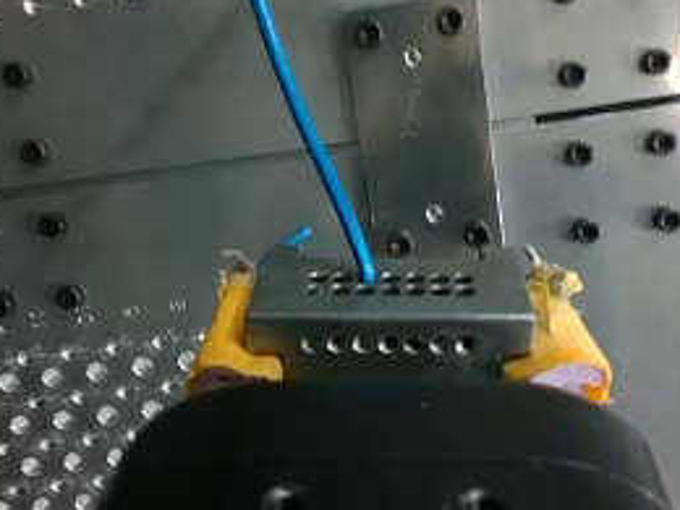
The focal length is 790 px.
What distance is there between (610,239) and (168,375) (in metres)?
0.201

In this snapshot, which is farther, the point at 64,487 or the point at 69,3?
the point at 64,487

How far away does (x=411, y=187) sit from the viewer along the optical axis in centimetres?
32.0

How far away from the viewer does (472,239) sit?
32.0 cm

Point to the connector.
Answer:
[385, 309]

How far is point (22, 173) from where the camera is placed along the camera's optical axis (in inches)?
13.63

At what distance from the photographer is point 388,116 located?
12.41 inches

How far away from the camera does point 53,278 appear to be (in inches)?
13.99

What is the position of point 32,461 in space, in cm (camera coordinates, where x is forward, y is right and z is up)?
(37.5, -14.2, -9.6)

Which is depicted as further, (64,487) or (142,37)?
(64,487)

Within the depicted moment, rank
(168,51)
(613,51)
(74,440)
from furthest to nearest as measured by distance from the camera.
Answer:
(74,440) → (168,51) → (613,51)

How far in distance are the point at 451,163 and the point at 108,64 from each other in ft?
0.476

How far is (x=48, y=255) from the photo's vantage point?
1.159 ft

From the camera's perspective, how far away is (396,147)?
0.318 metres

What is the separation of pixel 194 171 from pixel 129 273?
2.17 inches

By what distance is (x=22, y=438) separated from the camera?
373mm

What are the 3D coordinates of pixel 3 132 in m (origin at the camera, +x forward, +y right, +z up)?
(0.343, -0.140, 0.051)

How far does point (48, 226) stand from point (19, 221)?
0.046 ft
